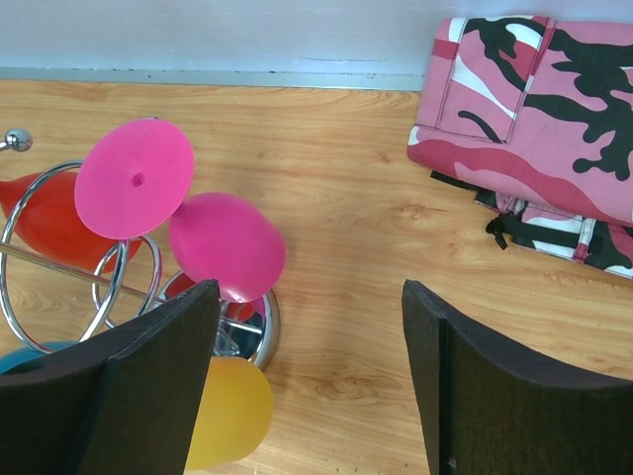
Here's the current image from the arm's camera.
1. I'd like the distance from the camera to the camouflage cloth at (593, 129). Give it in mm. Reply in plain English.
Close to 351 millimeters.
2. depth from camera for pixel (444, 277)
Give it in mm. Reply in plain English.
About 419 millimeters.
3. How far is pixel (495, 130) from me, looking through this camera in mm? Reply in plain English.
Roughly 390 millimeters from the viewpoint.
4. Of the two, pixel (437, 280) and pixel (117, 204), which is closest to the camera? Reply in plain English.
Pretty sure it's pixel (117, 204).
